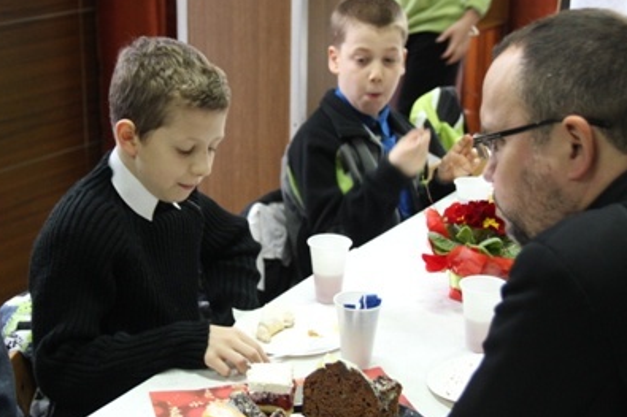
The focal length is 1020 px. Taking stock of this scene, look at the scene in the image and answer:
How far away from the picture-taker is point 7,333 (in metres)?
1.96

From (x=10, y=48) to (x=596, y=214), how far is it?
2872 mm

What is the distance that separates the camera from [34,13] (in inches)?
146

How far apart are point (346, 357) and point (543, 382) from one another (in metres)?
0.66

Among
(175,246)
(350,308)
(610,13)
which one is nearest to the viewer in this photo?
(610,13)

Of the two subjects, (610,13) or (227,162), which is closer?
(610,13)

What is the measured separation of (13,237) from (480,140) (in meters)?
2.68

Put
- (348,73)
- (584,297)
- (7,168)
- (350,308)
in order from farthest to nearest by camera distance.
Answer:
(7,168) → (348,73) → (350,308) → (584,297)

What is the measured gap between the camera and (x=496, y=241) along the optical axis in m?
2.07

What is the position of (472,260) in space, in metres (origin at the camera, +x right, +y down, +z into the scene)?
(0.31, 0.10, 2.02)

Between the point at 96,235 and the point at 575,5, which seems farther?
the point at 575,5

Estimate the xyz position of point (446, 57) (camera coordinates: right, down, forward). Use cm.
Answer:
(61, -69, 475)

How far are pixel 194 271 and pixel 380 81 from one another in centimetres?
94

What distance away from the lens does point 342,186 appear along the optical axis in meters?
2.76

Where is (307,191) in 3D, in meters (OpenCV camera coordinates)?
(-0.02, -0.05, 2.75)

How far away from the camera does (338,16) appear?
2.93m

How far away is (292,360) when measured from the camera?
1798mm

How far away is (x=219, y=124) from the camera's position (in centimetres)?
200

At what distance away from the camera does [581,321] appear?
1.12 metres

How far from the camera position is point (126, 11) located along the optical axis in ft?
13.0

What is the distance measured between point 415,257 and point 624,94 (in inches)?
41.2

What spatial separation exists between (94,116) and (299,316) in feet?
8.03

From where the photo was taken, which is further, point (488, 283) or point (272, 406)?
point (488, 283)
